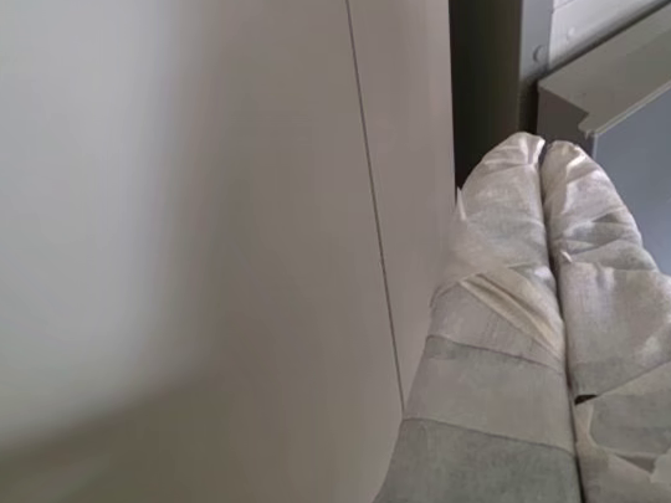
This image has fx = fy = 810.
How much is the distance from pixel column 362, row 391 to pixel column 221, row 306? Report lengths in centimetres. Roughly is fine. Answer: Going straight from pixel column 362, row 391 to pixel column 221, row 306 covers 19 centimetres.
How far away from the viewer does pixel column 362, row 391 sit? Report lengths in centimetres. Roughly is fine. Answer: Pixel column 362, row 391 is at a depth of 63 centimetres.
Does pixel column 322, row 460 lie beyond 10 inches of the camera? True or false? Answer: true
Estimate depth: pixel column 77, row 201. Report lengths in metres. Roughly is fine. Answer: Relative to the camera, pixel column 77, row 201 sits at a depth of 0.37 metres.
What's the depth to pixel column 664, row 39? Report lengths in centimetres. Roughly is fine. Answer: Along the camera's viewing axis, pixel column 664, row 39 is 50 centimetres out.
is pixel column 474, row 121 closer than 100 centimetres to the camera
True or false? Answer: true
